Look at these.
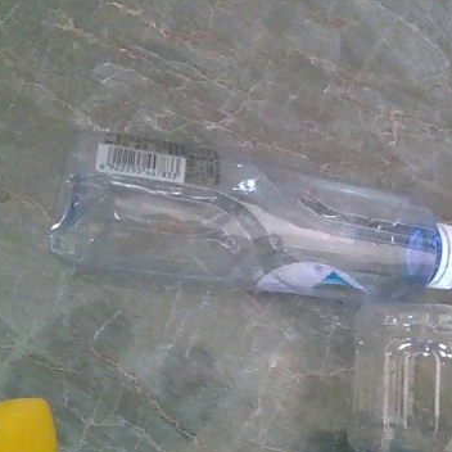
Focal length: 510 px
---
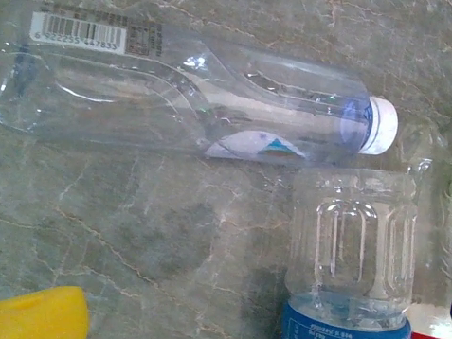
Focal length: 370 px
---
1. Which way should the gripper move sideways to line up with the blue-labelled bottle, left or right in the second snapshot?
Right.
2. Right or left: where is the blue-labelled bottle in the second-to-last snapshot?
Left.
